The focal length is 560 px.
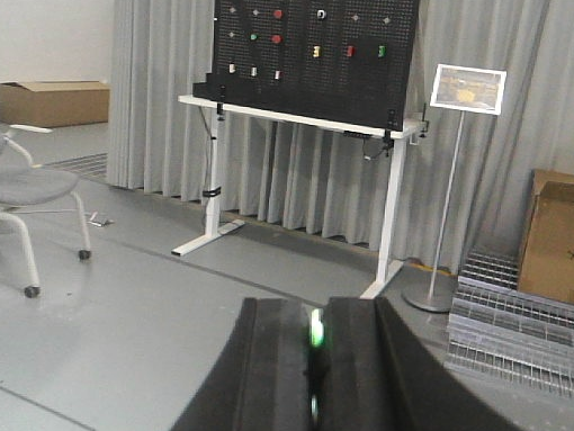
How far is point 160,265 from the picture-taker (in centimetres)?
283.1

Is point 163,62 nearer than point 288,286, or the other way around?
point 288,286

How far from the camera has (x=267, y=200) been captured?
11.417 feet

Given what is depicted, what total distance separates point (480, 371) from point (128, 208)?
7.771ft

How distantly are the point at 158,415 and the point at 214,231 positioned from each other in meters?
1.548

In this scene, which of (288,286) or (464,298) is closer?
(464,298)

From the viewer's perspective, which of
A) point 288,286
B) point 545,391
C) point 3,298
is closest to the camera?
point 545,391

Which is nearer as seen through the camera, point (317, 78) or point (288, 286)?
point (317, 78)

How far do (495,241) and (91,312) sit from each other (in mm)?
2067

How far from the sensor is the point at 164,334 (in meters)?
2.226

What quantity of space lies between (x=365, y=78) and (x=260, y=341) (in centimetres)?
235.3

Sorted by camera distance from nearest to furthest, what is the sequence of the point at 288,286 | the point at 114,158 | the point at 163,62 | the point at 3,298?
the point at 3,298 < the point at 288,286 < the point at 163,62 < the point at 114,158

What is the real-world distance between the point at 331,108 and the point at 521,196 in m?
1.193

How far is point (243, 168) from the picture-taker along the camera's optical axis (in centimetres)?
352.1

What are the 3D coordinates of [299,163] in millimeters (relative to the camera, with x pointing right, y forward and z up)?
(77, 3306, 309)

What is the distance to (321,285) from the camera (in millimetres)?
2764

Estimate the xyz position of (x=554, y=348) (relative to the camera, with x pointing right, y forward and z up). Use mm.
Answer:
(1043, 2161, -519)

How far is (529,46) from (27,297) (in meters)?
2.578

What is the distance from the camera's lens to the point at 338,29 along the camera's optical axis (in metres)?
2.358

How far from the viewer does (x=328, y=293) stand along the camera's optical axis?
2660 millimetres

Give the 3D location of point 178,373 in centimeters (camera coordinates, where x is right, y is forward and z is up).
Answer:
(-37.6, 199.4, -54.8)

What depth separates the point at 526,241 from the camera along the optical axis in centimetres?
237.4

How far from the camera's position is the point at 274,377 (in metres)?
0.103
